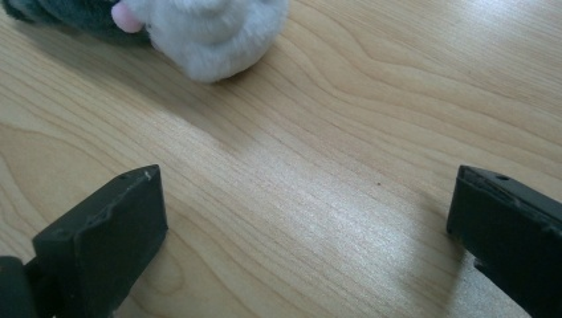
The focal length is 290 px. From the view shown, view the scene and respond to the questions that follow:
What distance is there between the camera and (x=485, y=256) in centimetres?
7.2

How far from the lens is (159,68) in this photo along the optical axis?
12.9 cm

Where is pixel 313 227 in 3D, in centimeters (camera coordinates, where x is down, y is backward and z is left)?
(2.3, -9.7, -1.1)

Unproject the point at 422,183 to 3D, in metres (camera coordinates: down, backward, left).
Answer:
(0.009, -0.104, -0.051)

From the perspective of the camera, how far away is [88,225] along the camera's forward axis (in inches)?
2.19

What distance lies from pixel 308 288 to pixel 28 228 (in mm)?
96

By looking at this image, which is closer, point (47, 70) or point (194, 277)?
point (194, 277)

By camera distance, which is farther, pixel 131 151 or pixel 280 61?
pixel 280 61

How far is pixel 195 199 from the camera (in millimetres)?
101

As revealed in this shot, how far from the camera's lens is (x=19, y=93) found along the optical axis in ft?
0.403

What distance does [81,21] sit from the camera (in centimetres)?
11.0

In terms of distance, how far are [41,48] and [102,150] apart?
0.070 metres

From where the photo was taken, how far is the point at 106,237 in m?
0.060

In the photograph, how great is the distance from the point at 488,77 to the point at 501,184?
8.0 centimetres

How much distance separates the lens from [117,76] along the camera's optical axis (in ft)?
0.416

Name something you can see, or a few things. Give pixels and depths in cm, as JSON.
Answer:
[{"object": "toy", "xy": [212, 33], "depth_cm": 9.0}]

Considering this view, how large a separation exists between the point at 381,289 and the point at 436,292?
0.017 metres

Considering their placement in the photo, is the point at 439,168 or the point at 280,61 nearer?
the point at 439,168
